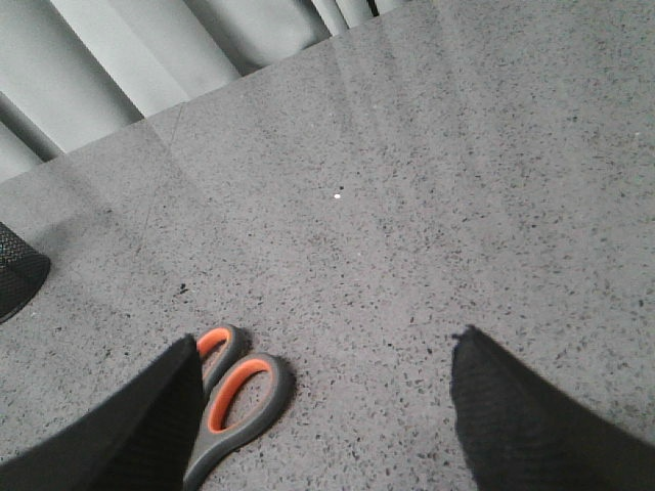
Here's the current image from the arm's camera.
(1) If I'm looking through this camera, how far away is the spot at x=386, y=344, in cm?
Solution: I'd estimate 25.4 centimetres.
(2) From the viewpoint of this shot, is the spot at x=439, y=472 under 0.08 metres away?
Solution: no
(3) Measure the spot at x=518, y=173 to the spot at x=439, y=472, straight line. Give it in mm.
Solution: They're about 172 millimetres apart.
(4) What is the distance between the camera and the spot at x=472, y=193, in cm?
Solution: I'd estimate 29.8 centimetres.
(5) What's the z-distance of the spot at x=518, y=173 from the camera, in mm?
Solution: Close to 293 millimetres.
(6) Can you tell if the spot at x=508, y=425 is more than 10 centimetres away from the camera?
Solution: no
